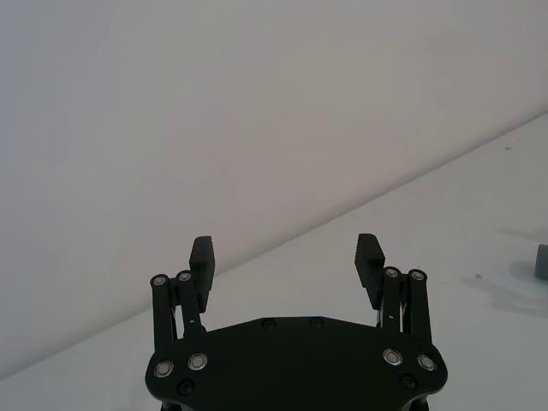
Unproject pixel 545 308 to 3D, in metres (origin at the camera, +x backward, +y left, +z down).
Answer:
(-0.273, -0.223, 0.083)

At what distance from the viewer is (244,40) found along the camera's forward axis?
341 millimetres

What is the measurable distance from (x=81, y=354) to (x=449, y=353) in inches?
13.48

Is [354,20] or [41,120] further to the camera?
[354,20]

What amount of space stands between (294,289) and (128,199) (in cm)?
19.4

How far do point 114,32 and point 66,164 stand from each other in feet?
0.405

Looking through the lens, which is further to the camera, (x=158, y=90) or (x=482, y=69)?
(x=482, y=69)

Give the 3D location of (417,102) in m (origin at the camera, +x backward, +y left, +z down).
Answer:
(-0.487, -0.210, -0.152)

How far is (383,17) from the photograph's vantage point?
411mm

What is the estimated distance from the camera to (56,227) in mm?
320

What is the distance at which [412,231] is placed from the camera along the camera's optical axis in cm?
38.7

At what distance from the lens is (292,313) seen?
32.5 cm

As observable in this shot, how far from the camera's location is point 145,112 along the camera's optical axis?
321 mm

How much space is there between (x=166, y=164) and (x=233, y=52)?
0.133m

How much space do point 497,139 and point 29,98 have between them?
2.129 ft

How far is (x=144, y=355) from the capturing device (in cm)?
32.5

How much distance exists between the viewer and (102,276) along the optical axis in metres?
0.363

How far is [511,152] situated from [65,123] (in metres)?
0.591

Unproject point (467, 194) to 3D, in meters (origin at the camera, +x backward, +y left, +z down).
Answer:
(-0.431, -0.250, -0.016)

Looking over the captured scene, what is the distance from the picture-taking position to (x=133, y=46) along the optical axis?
0.972 ft
